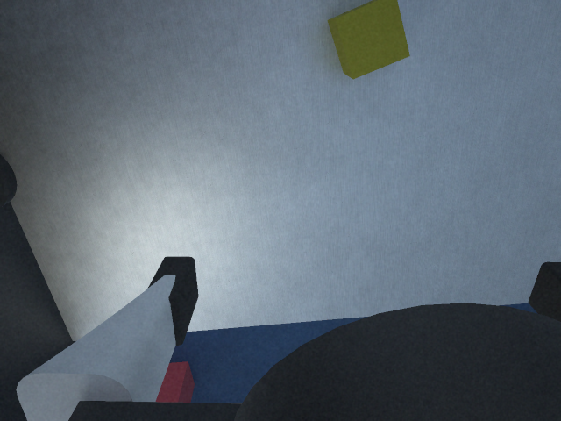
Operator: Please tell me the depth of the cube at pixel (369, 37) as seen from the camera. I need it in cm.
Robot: 35.8
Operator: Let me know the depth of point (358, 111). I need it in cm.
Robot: 44.6
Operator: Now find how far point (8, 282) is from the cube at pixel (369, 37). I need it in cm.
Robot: 51.2
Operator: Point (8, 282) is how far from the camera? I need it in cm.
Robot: 47.2
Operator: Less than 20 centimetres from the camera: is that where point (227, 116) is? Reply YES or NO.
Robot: NO.
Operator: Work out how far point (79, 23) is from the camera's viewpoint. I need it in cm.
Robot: 40.0
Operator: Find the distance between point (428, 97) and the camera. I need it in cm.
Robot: 44.0
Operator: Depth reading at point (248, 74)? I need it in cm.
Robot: 42.5
